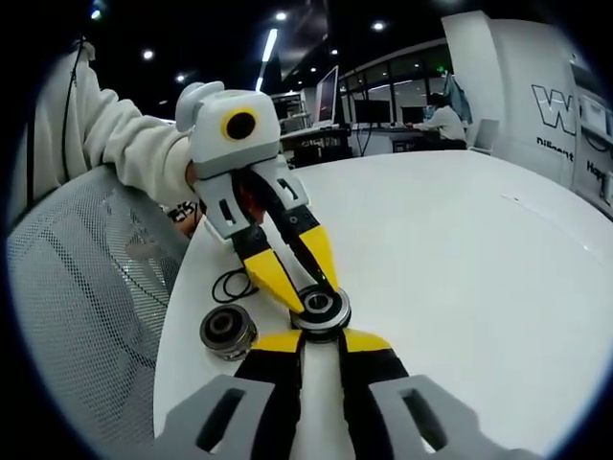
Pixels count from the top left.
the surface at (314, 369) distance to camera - 11 cm.
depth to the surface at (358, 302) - 15 cm.
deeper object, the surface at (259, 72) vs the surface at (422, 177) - The surface at (259, 72).
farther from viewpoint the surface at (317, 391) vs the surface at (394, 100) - The surface at (394, 100).
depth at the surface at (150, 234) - 22 cm.
